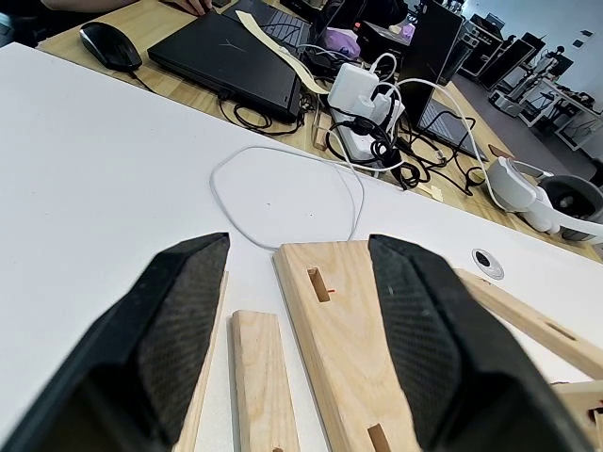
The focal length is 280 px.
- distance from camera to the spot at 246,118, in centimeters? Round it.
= 47
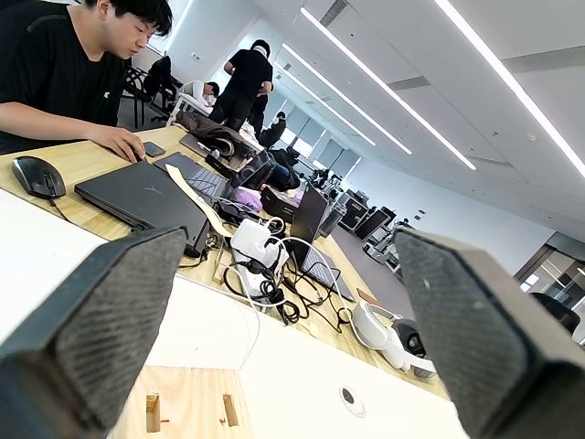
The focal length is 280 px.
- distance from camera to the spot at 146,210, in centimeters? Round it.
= 57
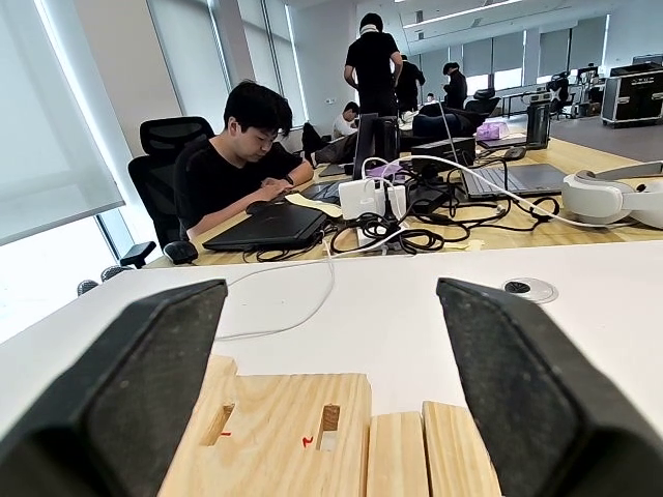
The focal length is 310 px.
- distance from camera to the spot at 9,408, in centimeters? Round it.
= 33
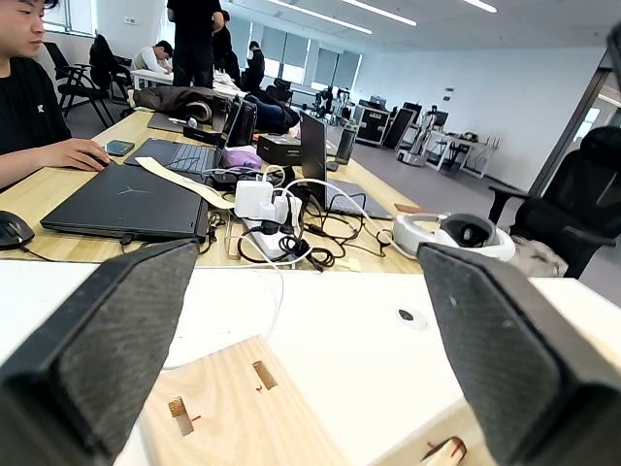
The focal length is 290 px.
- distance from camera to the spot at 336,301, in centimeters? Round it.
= 48
